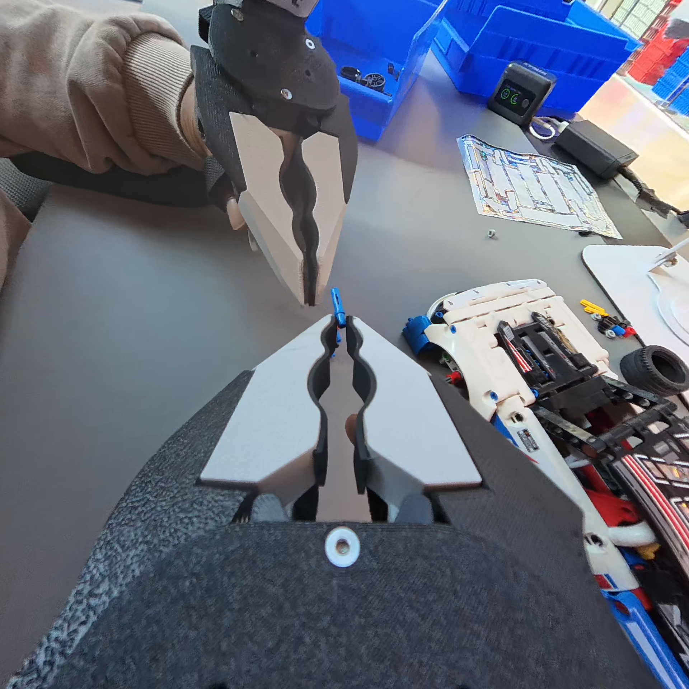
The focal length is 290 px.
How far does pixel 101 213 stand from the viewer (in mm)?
236

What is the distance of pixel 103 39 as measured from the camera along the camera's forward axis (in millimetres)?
181

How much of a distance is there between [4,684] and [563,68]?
2.822 ft

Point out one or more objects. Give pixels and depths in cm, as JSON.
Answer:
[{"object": "sticker sheet", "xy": [529, 186], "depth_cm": 38.8}, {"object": "black tyre", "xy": [656, 369], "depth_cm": 23.8}, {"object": "white mat", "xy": [633, 279], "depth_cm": 32.4}, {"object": "small blue pin", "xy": [337, 304], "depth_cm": 15.3}]

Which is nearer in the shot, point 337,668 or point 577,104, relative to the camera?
point 337,668

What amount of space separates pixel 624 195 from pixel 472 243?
0.33 meters

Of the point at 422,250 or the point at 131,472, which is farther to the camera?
the point at 422,250

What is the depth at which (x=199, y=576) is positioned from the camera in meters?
0.05

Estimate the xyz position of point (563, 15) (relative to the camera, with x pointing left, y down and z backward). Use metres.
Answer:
(-0.430, -0.645, -0.567)

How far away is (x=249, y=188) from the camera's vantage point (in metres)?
0.15

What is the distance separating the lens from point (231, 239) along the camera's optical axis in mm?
250

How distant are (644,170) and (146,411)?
3486 millimetres

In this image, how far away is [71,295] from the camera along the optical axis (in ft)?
0.66

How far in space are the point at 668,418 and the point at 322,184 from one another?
231 mm

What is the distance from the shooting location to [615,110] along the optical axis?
2809 millimetres

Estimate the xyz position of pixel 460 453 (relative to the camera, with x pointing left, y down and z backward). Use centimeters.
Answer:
(-2.8, 2.6, -7.0)

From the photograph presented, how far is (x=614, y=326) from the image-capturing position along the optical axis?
0.28 meters

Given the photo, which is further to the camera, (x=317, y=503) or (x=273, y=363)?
(x=317, y=503)
